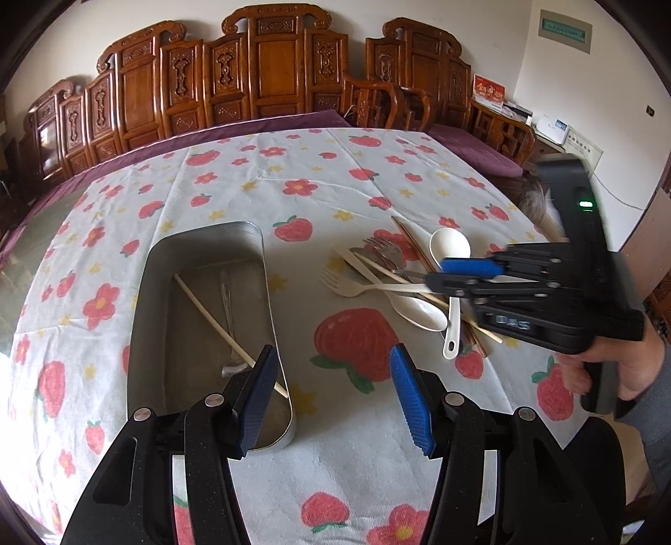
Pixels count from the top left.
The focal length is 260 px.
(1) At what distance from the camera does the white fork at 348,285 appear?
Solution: 270 mm.
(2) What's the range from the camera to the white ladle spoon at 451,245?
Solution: 305 mm.
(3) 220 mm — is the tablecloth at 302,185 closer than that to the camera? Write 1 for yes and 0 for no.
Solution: 0
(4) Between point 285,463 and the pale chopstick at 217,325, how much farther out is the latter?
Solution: 58 mm.
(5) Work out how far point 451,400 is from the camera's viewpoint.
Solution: 74 mm.
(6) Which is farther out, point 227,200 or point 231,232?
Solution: Point 227,200.
